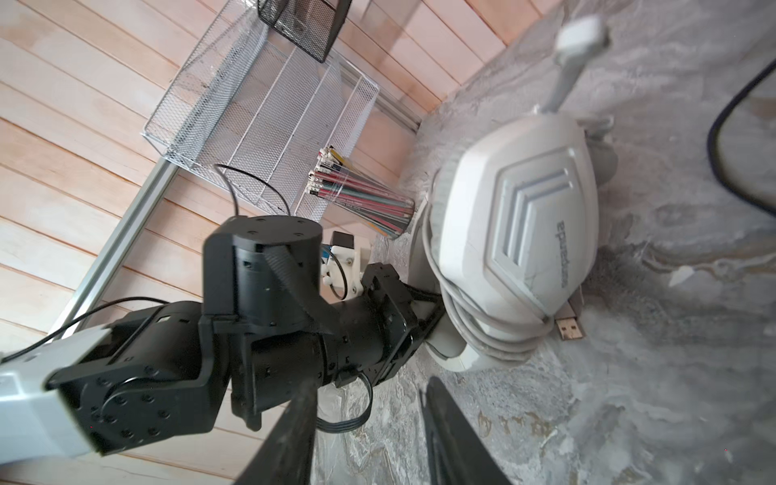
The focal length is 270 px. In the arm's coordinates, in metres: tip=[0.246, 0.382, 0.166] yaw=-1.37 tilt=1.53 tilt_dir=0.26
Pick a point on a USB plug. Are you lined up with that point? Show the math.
USB plug: at (569, 328)
Where the gripper would land if it went straight down: below the image
Error right in the image ≈ 0.031 m
Error up in the image ≈ 0.071 m
Image right, in the arm's axes = (cos(yaw), sin(yaw)) = (cos(-1.37), sin(-1.37)) = (0.199, -0.980)
Image up, in the arm's axes = (-sin(yaw), cos(yaw)) = (0.980, 0.199)
Move = error right × image right + error up × image up = 0.031 × (0.199, -0.980) + 0.071 × (0.980, 0.199) = (0.076, -0.016) m
Goal = tip + move = (0.246, 0.382) + (0.076, -0.016) = (0.322, 0.366) m
Distance to move = √(0.076² + (-0.016)²) = 0.078 m
Lined up (within 0.02 m)? 0.078 ≥ 0.02, so no
